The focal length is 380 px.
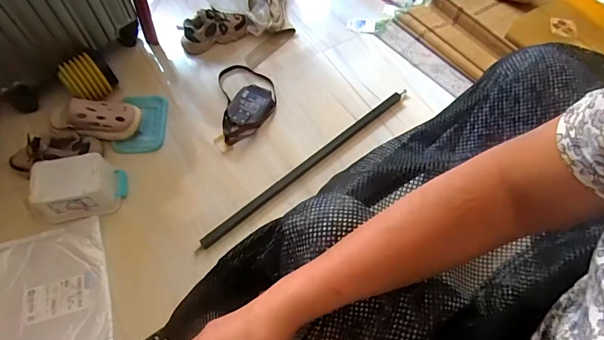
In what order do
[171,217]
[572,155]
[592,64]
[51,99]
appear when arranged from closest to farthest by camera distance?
[572,155] → [592,64] → [171,217] → [51,99]

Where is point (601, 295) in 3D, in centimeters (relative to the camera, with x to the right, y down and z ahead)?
(17.4, 7.3, 22.3)

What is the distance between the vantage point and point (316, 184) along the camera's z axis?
937 millimetres

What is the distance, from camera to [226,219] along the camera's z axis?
0.896m

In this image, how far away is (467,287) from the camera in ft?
1.290

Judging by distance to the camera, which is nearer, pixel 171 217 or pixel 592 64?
pixel 592 64

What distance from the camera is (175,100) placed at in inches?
42.66

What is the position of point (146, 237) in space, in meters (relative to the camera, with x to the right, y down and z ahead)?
(-0.360, 0.155, 0.889)

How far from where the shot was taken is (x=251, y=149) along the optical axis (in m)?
0.996

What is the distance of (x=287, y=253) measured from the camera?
1.298 feet

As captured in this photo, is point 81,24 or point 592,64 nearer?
point 592,64

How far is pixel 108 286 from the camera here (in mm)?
819

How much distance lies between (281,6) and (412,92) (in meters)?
0.521

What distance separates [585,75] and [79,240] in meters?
0.967

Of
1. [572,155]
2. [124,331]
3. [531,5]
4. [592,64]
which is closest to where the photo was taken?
[572,155]

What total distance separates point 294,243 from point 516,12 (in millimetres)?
1208

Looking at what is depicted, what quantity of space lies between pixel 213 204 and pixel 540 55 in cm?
73.3

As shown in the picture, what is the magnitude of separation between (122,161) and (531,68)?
89.5cm

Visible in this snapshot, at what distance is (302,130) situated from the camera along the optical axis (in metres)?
1.015

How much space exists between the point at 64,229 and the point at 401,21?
3.595 feet

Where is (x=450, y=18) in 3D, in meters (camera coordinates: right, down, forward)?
(0.460, -0.470, 1.195)

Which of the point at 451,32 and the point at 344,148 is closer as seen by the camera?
the point at 344,148

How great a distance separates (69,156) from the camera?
88.4cm
